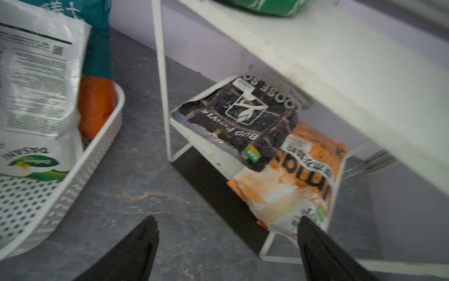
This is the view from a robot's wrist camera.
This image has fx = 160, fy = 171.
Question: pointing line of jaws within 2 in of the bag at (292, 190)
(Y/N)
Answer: N.

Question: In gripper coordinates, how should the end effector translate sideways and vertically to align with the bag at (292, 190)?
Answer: 3.3 in to the right, 2.4 in down.

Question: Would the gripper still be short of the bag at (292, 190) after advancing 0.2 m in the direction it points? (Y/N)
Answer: N.

